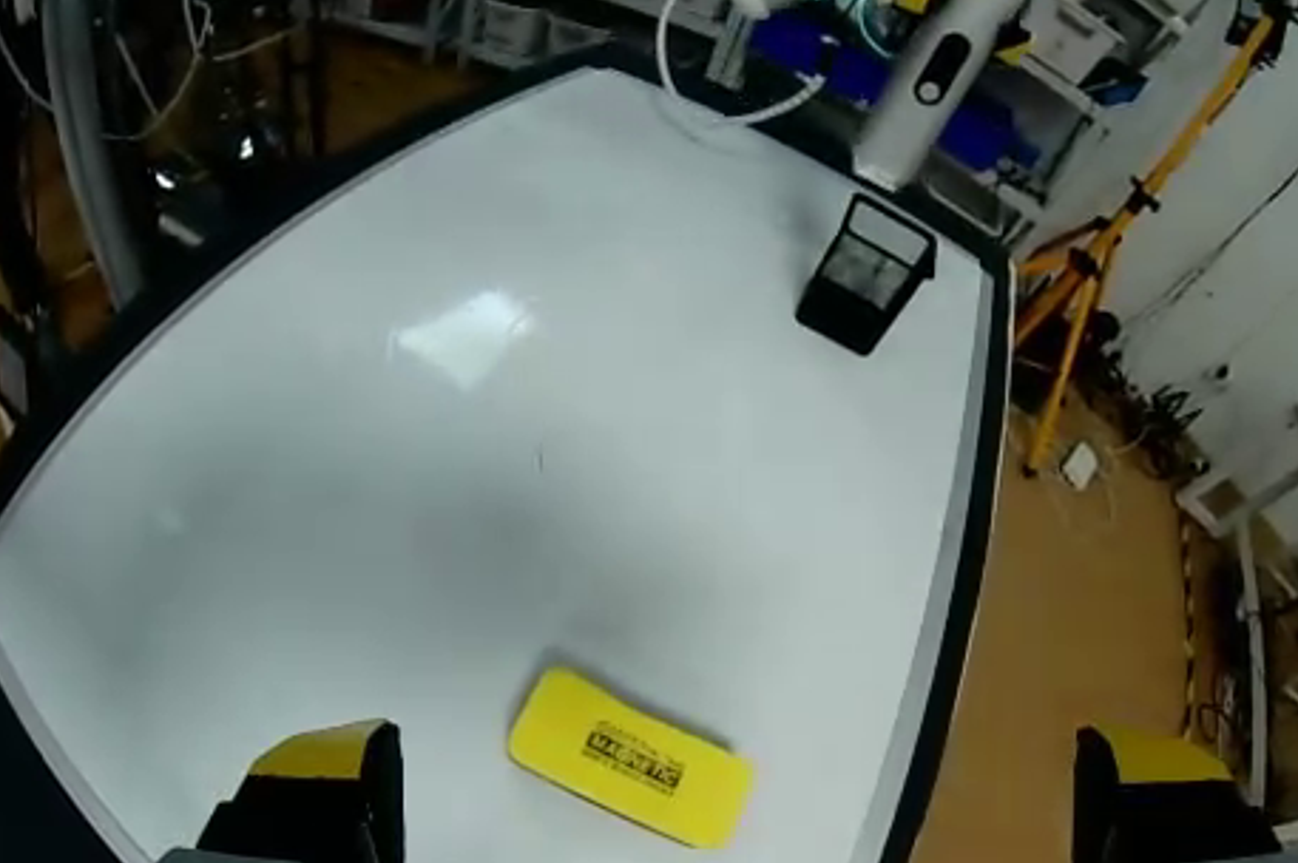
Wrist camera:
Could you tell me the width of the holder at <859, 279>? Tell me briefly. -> Best guess: 7.2 centimetres.
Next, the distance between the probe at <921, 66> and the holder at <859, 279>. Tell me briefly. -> Around 17.4 centimetres, point to point.
